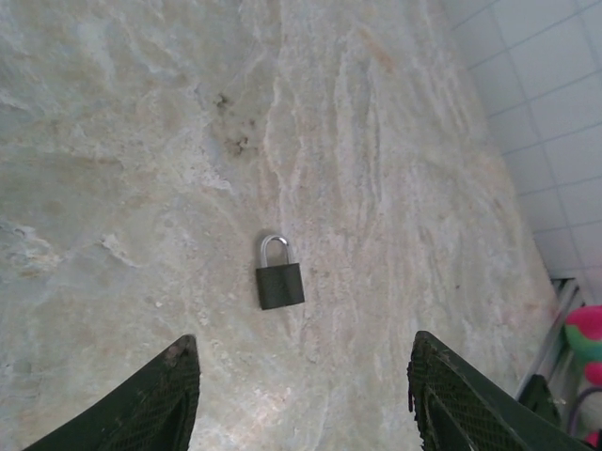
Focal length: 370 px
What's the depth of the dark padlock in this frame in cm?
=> Its depth is about 24.9 centimetres.
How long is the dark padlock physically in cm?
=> I'd say 5.0 centimetres.
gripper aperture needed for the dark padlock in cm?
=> Just about 3.1 centimetres.
